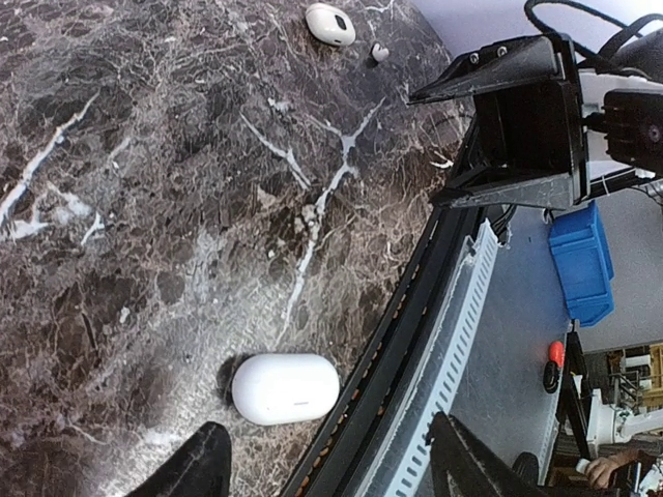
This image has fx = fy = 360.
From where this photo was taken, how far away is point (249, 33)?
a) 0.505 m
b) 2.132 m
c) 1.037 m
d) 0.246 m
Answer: d) 0.246 m
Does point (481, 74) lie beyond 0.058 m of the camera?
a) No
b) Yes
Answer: b) Yes
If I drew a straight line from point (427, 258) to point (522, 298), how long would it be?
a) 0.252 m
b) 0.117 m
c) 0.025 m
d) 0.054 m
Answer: a) 0.252 m
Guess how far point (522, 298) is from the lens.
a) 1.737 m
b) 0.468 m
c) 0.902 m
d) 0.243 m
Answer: b) 0.468 m
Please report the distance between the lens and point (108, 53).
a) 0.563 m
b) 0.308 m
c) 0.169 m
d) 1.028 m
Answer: c) 0.169 m
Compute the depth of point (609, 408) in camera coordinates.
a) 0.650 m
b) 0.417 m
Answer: a) 0.650 m
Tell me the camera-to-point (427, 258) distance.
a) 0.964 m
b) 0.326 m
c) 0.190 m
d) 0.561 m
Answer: b) 0.326 m
